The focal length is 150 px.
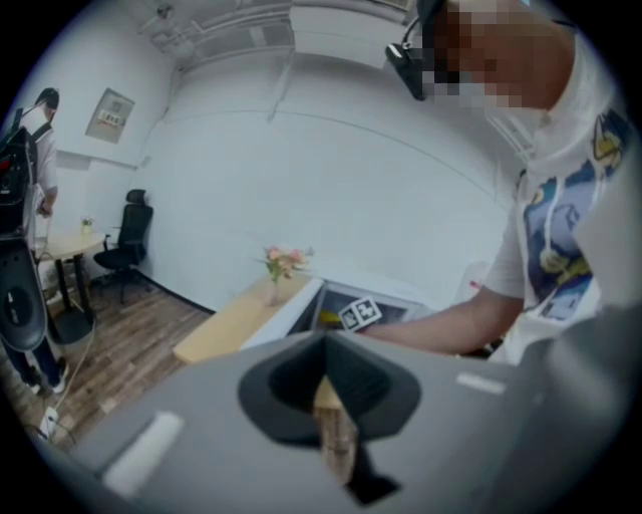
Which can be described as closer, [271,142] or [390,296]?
[390,296]

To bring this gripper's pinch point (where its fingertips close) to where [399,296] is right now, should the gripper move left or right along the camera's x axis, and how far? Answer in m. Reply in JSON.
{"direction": "right", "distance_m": 0.232}

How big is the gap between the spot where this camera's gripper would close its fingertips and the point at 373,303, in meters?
0.327

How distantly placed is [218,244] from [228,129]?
1.147 m

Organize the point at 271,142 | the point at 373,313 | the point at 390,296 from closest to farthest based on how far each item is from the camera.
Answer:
the point at 373,313, the point at 390,296, the point at 271,142

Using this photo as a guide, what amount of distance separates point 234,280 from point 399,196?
1.686 metres

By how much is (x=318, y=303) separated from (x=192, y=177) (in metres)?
1.733

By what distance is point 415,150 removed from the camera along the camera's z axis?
1.128 m

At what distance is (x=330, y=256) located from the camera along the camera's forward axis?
1.256 meters

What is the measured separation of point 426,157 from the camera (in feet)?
3.728

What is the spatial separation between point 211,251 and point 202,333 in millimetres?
1146

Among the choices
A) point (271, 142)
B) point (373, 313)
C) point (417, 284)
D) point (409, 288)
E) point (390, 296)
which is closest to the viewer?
point (373, 313)

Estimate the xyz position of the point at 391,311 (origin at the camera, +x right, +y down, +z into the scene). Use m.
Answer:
(0.266, 0.210, 0.535)

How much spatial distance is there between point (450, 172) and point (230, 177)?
2.150 meters

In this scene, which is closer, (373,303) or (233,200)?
(373,303)

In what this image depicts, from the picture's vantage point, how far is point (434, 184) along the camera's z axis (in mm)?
1172

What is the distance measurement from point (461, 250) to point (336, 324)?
1.658m

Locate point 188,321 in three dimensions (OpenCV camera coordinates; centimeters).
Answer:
(-135.8, 65.2, 115.9)

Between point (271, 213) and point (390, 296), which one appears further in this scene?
point (271, 213)

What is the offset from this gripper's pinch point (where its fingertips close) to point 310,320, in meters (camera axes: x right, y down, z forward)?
(-0.044, 0.132, 0.310)

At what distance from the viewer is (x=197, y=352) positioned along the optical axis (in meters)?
0.299

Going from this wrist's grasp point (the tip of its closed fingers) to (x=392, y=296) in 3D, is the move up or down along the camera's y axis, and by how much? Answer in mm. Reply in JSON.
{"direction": "down", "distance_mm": 65}

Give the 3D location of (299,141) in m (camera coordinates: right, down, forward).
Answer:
(-0.201, -1.005, 1.110)

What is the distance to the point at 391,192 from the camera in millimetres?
1180

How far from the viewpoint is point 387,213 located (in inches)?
47.43

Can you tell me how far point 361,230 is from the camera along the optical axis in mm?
1223

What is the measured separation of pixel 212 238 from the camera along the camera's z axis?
122.4 centimetres
